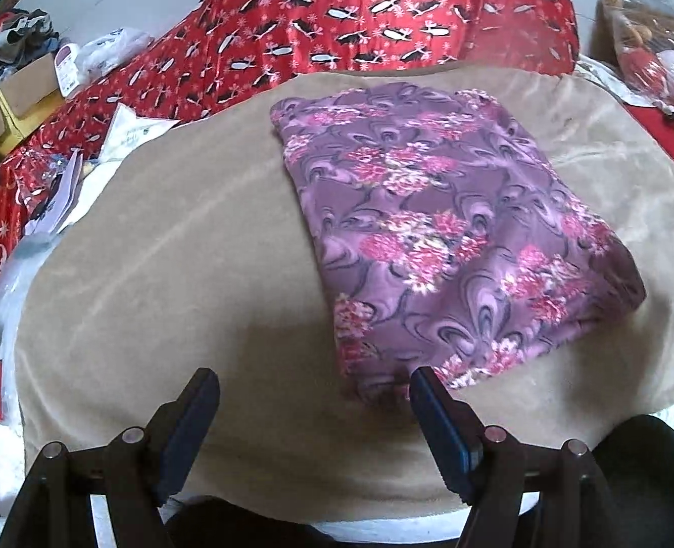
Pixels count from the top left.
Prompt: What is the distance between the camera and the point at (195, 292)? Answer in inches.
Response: 8.5 in

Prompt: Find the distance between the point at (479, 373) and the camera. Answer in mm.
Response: 152 mm

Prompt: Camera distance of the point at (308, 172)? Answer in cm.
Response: 21.6 cm

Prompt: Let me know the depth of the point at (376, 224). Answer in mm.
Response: 179 mm

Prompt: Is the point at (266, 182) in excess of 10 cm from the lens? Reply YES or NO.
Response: YES

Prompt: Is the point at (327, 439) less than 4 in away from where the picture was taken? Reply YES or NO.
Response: NO

